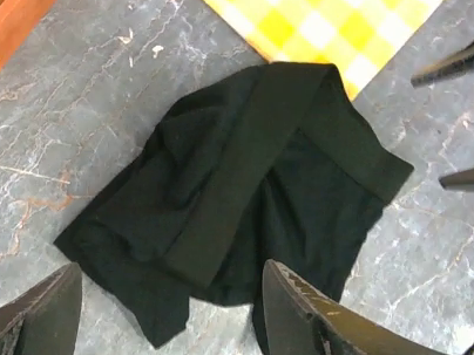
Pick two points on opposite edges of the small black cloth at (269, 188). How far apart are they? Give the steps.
Real size ≈ 23.1 cm
Opposite edges: (137, 318), (353, 107)
Size in pixels = sqrt((353 - 137)^2 + (318 - 107)^2) = 302 px
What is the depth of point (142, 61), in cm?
34.6
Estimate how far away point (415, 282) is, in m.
0.379
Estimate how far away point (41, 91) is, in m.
0.330
